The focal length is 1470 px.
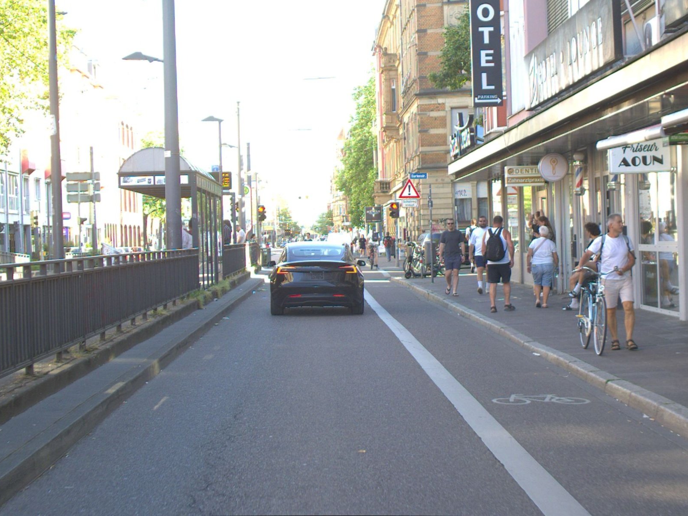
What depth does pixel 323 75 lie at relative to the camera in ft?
219

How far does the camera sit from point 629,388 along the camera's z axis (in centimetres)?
1387

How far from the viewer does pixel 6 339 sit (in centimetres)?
1098

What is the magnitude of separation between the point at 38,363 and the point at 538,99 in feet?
71.6

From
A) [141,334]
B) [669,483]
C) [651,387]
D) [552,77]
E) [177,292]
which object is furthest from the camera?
[552,77]

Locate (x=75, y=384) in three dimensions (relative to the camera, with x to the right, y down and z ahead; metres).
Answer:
(-2.39, 1.12, 13.12)

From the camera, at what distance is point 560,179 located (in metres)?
29.7

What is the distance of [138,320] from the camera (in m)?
18.7

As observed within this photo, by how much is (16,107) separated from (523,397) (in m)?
57.1

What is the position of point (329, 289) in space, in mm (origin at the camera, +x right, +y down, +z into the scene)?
(-279, 587, 27889)

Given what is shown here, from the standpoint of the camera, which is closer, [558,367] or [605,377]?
[605,377]

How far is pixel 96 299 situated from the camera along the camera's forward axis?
15.4 m

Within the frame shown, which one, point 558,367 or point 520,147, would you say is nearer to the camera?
point 558,367

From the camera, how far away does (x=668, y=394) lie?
13.1 meters

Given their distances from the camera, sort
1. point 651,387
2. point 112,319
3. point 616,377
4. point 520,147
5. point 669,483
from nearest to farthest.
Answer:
point 669,483
point 651,387
point 616,377
point 112,319
point 520,147

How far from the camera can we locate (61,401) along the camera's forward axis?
484 inches

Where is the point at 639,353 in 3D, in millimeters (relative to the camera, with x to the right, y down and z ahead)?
(3498, 1120, 17518)

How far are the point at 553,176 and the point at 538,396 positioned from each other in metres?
19.5

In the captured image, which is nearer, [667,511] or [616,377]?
[667,511]

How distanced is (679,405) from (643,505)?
3888mm

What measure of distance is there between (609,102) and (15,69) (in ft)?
160

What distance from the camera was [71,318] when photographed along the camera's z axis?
1375 centimetres

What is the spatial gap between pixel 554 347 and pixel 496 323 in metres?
5.76
